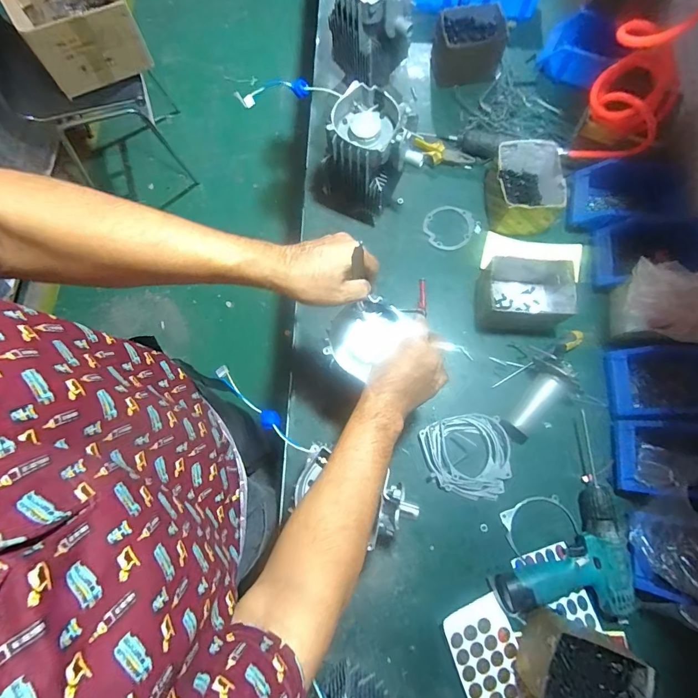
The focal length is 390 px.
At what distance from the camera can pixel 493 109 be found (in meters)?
0.871

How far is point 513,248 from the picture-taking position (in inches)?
31.00

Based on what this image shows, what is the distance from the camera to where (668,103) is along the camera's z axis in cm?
72.4

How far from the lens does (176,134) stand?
1.777 m

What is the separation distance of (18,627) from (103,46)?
153.6 cm

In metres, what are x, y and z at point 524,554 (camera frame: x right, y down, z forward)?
(0.291, 0.341, 0.654)

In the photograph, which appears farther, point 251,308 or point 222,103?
point 222,103

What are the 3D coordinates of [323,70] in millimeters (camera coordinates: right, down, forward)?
(-59, -649, 916)

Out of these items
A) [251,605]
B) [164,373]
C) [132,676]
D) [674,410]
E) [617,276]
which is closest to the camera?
[132,676]

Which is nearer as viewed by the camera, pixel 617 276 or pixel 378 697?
pixel 378 697

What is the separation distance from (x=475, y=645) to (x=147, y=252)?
72.0cm

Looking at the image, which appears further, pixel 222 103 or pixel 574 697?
pixel 222 103

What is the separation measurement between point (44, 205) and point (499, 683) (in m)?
0.843

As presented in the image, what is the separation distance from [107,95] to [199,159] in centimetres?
47.2

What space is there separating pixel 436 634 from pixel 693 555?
1.275 feet

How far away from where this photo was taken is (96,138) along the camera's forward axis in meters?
1.742

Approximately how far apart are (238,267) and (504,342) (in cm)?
54.5

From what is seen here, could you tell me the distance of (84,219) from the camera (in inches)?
12.36

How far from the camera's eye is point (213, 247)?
375 mm

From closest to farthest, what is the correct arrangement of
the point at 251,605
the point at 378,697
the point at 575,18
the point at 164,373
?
the point at 251,605 → the point at 164,373 → the point at 378,697 → the point at 575,18

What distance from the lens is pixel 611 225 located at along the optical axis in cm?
75.0

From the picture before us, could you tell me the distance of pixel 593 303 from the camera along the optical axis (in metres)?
0.748

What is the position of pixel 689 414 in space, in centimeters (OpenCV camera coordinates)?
(54.9, 10.5, 63.5)
